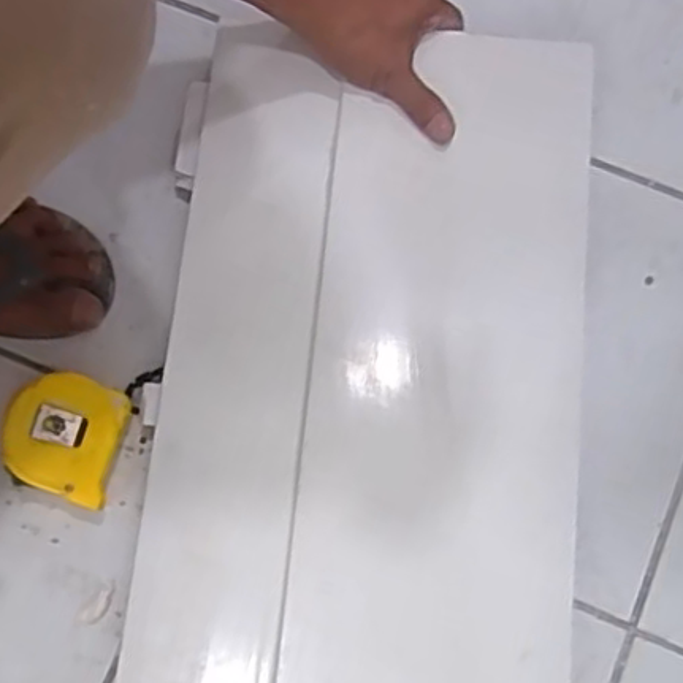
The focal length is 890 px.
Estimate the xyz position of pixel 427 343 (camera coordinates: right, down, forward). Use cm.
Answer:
(5.6, 0.1, 57.9)

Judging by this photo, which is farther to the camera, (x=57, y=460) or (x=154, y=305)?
(x=154, y=305)

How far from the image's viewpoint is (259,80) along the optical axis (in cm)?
63.3

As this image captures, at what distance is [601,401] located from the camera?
2.011 ft

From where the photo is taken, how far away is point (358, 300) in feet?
1.920

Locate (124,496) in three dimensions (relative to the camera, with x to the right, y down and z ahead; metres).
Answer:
(-0.146, 0.105, 0.599)

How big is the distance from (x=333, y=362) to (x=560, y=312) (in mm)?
163

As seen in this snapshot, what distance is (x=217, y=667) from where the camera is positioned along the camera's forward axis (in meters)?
0.538

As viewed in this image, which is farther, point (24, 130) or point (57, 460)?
point (57, 460)

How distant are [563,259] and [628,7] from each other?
206 mm

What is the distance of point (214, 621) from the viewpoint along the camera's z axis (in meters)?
0.543

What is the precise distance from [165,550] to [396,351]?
192mm

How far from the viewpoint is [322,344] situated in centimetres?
57.9

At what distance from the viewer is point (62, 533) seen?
1.953 ft

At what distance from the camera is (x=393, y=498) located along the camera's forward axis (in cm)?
55.3

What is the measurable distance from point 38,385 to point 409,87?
12.37 inches

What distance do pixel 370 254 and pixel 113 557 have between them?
26.4cm

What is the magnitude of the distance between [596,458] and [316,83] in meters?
0.327

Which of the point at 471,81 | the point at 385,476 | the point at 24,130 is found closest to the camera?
the point at 24,130

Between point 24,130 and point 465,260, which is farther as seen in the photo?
point 465,260

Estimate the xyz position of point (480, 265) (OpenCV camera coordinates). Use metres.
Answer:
(0.094, -0.051, 0.603)

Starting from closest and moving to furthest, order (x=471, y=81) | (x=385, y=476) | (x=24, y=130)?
(x=24, y=130)
(x=385, y=476)
(x=471, y=81)

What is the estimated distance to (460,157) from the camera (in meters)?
0.623
